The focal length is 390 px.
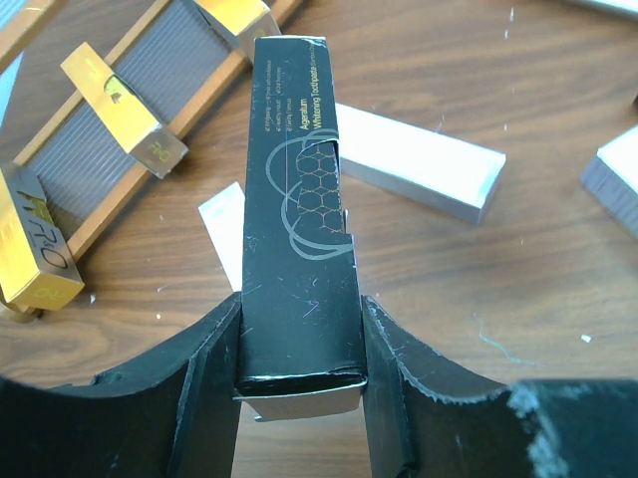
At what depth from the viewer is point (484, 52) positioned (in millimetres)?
351

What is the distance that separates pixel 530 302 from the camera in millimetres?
278

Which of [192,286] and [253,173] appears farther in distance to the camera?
[192,286]

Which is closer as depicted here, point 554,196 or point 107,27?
point 554,196

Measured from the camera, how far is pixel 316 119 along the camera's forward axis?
6.83 inches

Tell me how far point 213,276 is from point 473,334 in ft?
0.75

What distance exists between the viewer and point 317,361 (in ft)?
0.38

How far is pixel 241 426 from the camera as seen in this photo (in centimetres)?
31.2

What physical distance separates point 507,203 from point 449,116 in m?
0.10

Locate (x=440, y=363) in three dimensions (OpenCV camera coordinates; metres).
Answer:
(0.025, 0.026, 0.083)

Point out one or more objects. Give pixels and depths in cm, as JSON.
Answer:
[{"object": "black toothpaste carton", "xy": [299, 200], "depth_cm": 14.9}]

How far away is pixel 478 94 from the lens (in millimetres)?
341

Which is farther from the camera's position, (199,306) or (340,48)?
(340,48)

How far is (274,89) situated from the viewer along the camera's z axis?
18.5cm

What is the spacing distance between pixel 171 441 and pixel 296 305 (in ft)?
0.20

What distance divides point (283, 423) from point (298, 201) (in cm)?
22.2

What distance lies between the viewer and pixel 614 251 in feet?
0.89

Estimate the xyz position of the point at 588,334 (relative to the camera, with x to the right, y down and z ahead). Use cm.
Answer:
(17.9, 6.2, 26.1)
